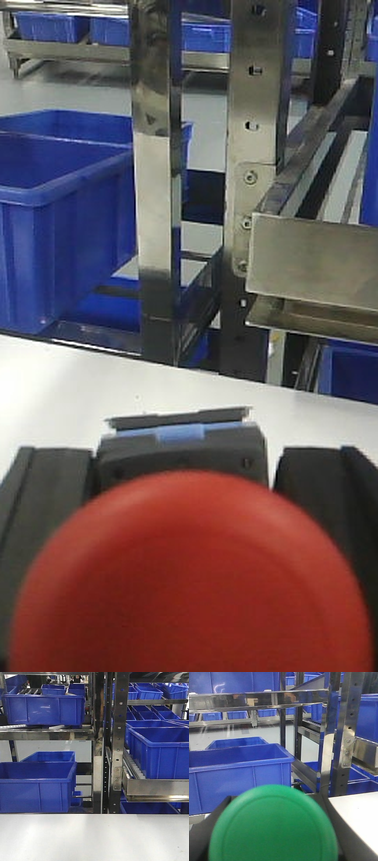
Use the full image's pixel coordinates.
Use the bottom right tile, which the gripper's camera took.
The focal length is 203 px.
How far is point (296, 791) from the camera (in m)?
0.082
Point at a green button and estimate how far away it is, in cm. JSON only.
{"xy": [273, 832], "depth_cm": 7.4}
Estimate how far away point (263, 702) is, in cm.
59.6
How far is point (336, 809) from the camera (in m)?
0.638
